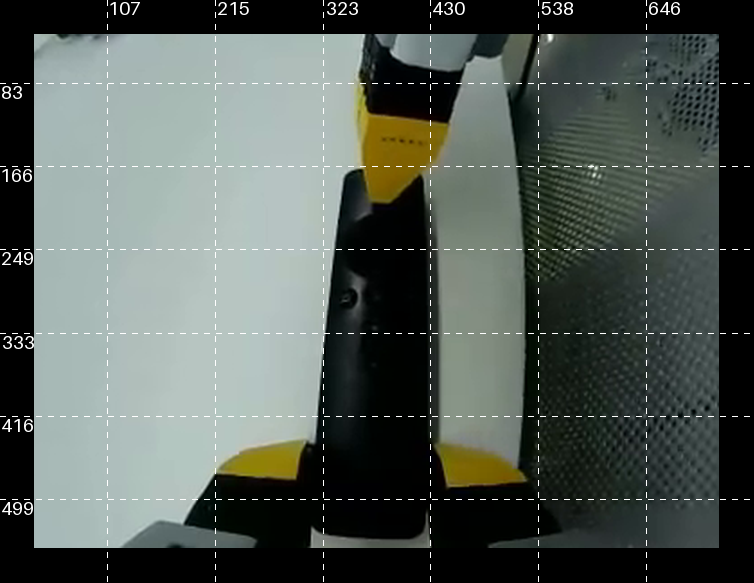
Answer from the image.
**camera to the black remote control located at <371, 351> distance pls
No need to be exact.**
Around 13 cm

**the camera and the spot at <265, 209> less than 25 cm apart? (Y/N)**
Y

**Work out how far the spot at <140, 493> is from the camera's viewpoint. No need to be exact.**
Around 11 cm

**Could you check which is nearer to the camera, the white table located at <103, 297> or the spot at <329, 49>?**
The white table located at <103, 297>

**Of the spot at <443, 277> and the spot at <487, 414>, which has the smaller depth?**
The spot at <487, 414>

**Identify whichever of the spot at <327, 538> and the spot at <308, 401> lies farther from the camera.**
The spot at <308, 401>

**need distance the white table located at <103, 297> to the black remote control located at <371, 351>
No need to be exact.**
Around 14 cm

